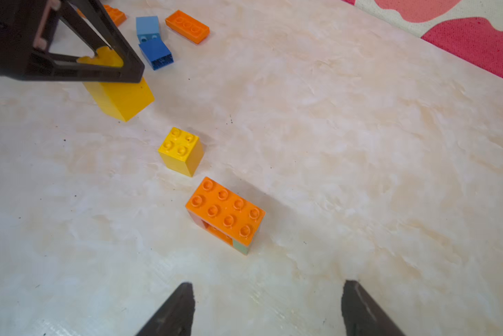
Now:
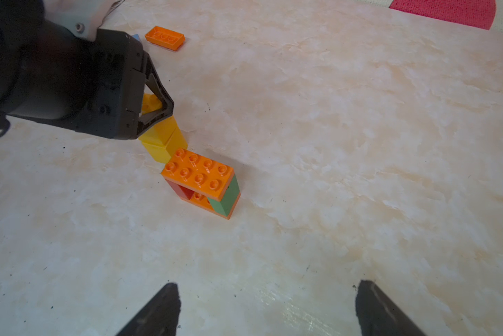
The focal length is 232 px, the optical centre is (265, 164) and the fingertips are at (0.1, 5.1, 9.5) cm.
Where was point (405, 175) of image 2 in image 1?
[426, 231]
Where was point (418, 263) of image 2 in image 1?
[431, 329]
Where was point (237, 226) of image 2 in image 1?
[254, 264]
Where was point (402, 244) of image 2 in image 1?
[417, 307]
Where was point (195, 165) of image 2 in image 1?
[225, 204]
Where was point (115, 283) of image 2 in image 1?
[118, 314]
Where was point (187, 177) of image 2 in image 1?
[215, 216]
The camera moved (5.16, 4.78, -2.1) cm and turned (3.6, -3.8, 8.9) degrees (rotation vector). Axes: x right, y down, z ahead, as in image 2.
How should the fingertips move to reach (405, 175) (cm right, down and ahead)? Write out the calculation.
In image 1: (426, 231)
Lens distortion: small
With the camera's turn undone = (426, 231) rotated by (-3.6, 3.8, -8.9) degrees = (463, 222)
Disparity in x = 463 - 405 = 58 px
Pixels from centre = 463 - 265 = 198 px
Depth = (focal length * move right - pixels from centre * move ahead) / disparity = (232 * 5.16 - 198 * (-2.1)) / 58 = (1197.12 - (-415.8)) / 58 = 1612.92 / 58 = 27.8 cm
Right of the camera = (x - centre x) * depth / focal length = (405 - 265) * 27.8 / 232 = 16.8 cm
Down from the camera = (y - centre y) * depth / focal length = (175 - 164) * 27.8 / 232 = 1.3 cm
From the fingertips = (right, down, depth) - fingertips = (16.8, 1.3, 27.8) - (0.1, 5.1, 9.5) = (16.7, -3.8, 18.3) cm
Between the fingers? no
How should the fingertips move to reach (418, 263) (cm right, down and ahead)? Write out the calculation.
In image 1: (431, 329)
Lens distortion: small
With the camera's turn undone = (431, 329) rotated by (-3.6, 3.8, -8.9) degrees = (492, 330)
Disparity in x = 492 - 418 = 74 px
Pixels from centre = 492 - 265 = 227 px
Depth = (focal length * move right - pixels from centre * move ahead) / disparity = (232 * 5.16 - 227 * (-2.1)) / 74 = (1197.12 - (-476.7)) / 74 = 1673.82 / 74 = 22.6 cm
Right of the camera ≈ 14.8 cm
Down from the camera ≈ 9.0 cm
From the fingertips = (right, down, depth) - fingertips = (14.8, 9.0, 22.6) - (0.1, 5.1, 9.5) = (14.7, 3.9, 13.1) cm
Between the fingers? no
